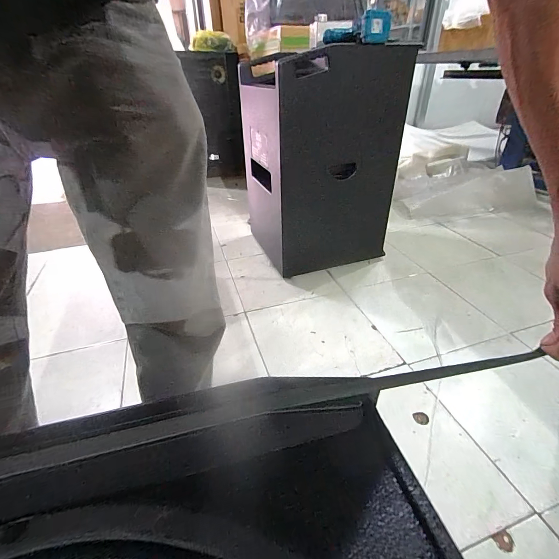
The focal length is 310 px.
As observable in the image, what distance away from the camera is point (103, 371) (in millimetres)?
1001

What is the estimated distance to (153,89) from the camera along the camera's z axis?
0.352m

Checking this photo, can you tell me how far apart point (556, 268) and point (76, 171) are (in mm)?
536

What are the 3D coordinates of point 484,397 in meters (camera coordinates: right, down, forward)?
(0.555, 0.320, 0.854)

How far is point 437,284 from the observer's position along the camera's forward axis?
1302 millimetres

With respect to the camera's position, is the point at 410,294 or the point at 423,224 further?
the point at 423,224

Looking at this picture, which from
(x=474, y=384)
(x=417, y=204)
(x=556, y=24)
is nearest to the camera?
(x=556, y=24)

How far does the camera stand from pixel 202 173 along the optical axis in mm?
434

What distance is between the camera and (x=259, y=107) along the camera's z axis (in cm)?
117.6

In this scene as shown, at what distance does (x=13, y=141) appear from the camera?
32.0cm

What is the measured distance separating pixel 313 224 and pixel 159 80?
916mm

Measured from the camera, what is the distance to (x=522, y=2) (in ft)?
0.797

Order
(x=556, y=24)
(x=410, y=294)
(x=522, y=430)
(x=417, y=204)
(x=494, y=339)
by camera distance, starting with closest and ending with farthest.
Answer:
(x=556, y=24) → (x=522, y=430) → (x=494, y=339) → (x=410, y=294) → (x=417, y=204)

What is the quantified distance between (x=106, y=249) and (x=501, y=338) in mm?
1134

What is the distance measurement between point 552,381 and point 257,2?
2010 millimetres

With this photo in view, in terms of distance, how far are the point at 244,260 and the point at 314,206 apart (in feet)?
1.368

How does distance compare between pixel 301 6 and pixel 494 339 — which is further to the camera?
pixel 301 6

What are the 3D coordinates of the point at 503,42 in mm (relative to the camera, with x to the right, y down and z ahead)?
(194, -205, 272)

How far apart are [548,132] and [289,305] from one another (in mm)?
958

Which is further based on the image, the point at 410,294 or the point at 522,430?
the point at 410,294

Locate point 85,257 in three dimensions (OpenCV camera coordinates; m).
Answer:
(-0.849, -0.098, 1.381)

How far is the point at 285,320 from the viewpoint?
112.5cm

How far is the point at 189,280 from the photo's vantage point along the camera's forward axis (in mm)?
455
